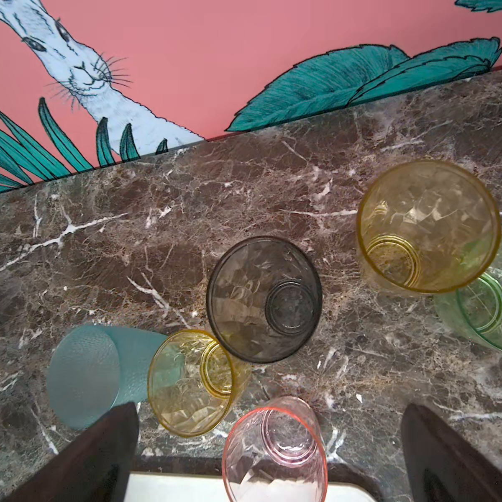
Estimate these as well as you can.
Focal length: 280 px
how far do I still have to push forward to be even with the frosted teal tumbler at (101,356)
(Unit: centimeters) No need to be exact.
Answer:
I'd say 12 cm.
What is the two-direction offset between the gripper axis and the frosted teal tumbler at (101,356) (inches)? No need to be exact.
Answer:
You'd move 6 in left and 4 in down.
